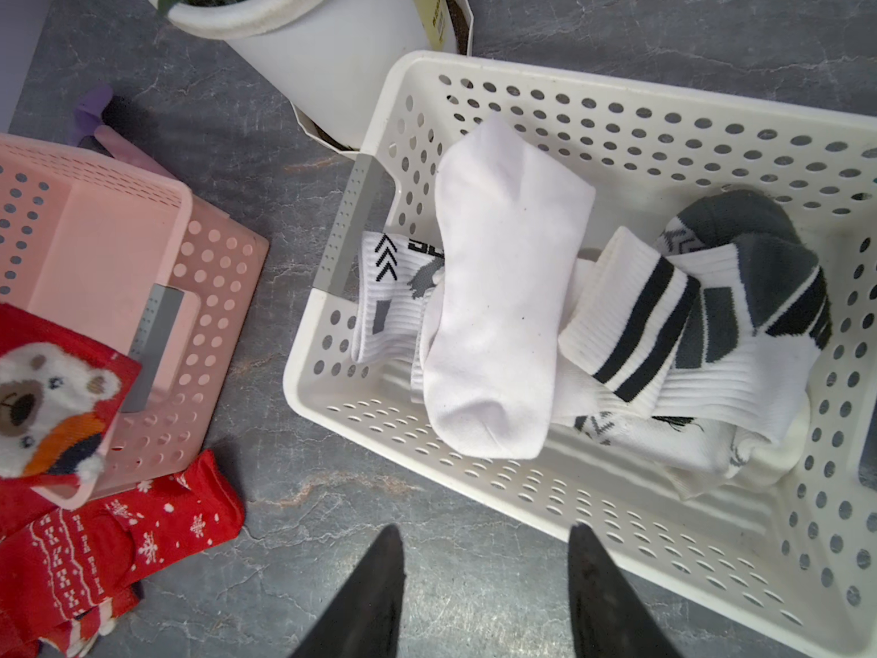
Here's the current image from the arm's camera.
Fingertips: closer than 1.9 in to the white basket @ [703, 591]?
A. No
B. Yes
A

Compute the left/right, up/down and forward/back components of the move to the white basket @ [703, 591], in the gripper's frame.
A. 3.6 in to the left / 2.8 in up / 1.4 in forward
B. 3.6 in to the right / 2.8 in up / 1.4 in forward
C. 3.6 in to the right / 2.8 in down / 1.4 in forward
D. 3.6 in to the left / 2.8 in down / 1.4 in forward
C

